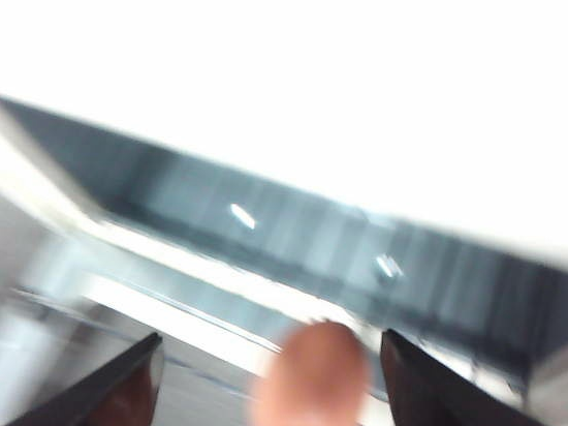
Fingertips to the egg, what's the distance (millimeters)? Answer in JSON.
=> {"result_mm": 56}
